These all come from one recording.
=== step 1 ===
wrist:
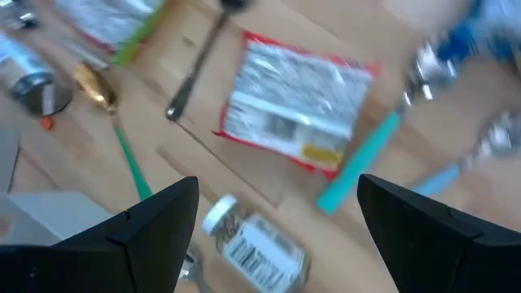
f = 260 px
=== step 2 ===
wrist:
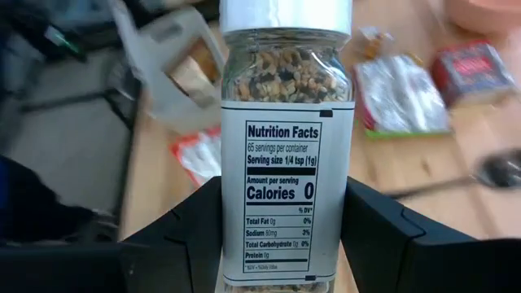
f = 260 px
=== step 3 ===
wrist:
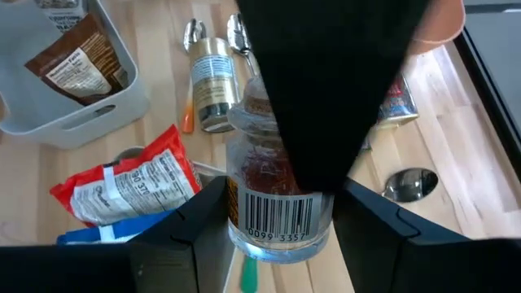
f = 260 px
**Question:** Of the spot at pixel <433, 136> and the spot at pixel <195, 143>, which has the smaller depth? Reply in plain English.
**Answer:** Should be the spot at pixel <195, 143>.

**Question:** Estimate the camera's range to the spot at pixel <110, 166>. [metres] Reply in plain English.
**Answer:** The depth is 0.234 meters.

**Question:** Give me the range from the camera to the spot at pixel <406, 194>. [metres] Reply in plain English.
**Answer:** The camera is 0.351 meters from the spot at pixel <406, 194>.

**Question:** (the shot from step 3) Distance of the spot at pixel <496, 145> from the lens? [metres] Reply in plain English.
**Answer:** The depth is 0.417 meters.

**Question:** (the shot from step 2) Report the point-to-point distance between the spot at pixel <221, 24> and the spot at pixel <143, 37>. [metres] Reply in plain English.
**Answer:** Just about 0.462 meters.

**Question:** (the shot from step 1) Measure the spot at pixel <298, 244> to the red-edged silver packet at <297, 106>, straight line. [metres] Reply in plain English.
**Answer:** The distance is about 0.139 meters.

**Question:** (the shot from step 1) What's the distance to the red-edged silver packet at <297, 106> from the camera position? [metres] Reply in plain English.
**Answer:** It's about 0.242 meters away.

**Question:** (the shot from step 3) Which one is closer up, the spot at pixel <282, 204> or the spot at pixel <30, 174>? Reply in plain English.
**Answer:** It's the spot at pixel <282, 204>.

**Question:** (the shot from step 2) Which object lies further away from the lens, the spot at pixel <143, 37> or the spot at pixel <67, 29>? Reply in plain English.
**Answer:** The spot at pixel <67, 29>, I'd say.

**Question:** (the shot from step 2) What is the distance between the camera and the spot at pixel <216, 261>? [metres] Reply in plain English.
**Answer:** Its depth is about 0.085 meters.

